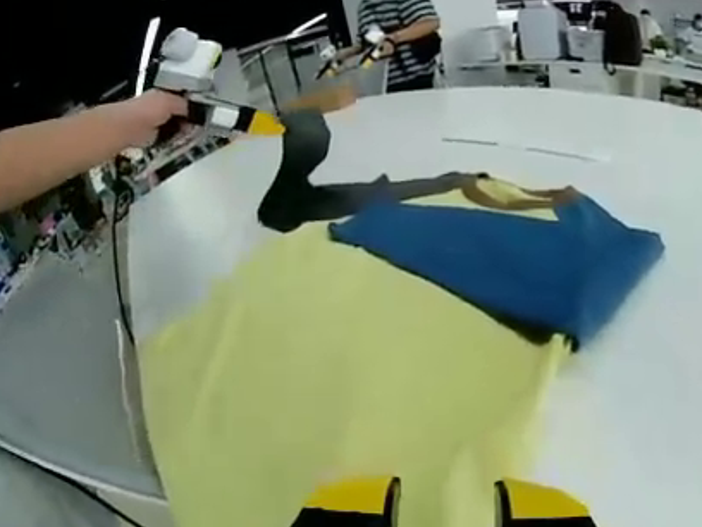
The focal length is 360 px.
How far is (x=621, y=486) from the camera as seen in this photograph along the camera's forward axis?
104 millimetres

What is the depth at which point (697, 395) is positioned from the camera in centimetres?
11.7

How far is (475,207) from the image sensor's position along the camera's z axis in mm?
345

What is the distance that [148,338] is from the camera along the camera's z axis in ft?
1.175

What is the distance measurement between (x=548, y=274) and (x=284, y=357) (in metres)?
0.196

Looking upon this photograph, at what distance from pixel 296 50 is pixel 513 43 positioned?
389.2 cm

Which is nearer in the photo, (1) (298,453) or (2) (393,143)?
(1) (298,453)

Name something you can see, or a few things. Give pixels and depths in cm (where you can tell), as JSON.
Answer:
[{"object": "blue sleeve", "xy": [520, 262], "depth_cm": 24.7}, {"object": "yellow garment", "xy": [322, 362], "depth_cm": 23.9}, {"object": "grey panel", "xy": [47, 362]}]

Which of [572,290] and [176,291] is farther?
[176,291]

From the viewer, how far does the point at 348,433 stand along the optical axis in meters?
0.185

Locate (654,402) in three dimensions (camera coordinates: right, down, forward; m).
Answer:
(0.152, 0.069, 0.128)

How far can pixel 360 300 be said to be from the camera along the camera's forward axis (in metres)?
0.281

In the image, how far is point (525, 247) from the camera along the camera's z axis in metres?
0.262

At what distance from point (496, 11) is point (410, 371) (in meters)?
3.682

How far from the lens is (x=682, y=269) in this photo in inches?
7.48

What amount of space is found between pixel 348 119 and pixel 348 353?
0.986 meters

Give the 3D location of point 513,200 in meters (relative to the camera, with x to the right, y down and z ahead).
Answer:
(0.158, -0.066, 0.333)

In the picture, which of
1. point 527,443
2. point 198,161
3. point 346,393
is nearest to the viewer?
point 527,443
